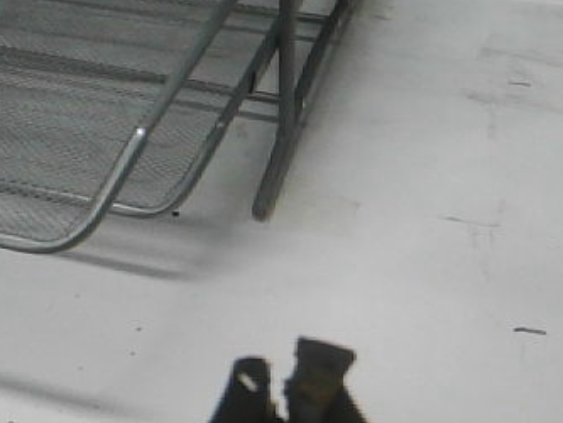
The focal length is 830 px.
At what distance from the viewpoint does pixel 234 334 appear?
41.0 cm

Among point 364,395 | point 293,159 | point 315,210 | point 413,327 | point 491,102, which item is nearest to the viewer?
point 364,395

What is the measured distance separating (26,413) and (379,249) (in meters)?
0.197

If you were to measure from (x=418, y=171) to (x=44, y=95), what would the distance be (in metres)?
0.243

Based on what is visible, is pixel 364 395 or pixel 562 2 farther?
pixel 562 2

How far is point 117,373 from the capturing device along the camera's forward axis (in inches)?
15.50

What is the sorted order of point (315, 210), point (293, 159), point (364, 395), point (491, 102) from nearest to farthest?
1. point (364, 395)
2. point (315, 210)
3. point (293, 159)
4. point (491, 102)

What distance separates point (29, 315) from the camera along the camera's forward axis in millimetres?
419

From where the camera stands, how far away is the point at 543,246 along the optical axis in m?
0.453

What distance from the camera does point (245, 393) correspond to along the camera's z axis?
101 millimetres

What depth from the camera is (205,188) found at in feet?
1.600

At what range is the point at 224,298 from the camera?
427 millimetres

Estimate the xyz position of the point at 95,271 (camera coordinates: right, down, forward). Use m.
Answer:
(-0.099, 0.032, 0.441)

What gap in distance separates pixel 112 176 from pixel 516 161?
267mm

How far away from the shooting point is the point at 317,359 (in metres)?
0.112

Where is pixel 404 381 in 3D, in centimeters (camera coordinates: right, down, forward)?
(5.7, 7.9, 39.0)

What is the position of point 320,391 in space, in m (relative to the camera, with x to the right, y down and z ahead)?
(0.005, 0.021, 0.099)

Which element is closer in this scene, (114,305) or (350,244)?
(114,305)

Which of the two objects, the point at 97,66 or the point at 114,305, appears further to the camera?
the point at 97,66

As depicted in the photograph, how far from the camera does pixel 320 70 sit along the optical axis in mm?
568

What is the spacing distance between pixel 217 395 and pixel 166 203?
0.095 m

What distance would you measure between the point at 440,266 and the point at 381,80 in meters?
0.172

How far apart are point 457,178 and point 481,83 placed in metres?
0.101
